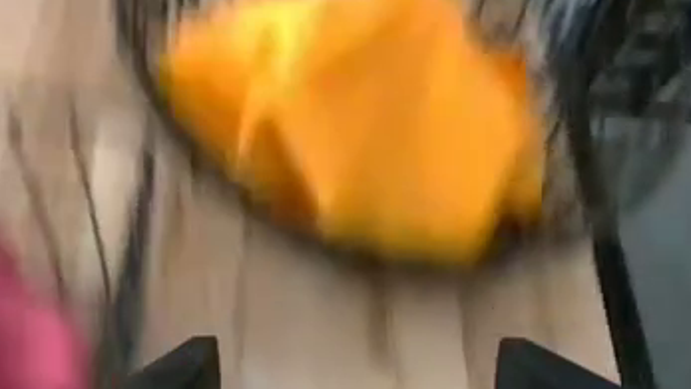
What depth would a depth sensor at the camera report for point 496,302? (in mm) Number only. 391
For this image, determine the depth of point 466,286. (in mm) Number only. 392
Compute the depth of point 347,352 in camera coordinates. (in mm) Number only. 355
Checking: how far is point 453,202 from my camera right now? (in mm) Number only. 319
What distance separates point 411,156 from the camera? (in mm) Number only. 309
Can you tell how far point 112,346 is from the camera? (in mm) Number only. 332
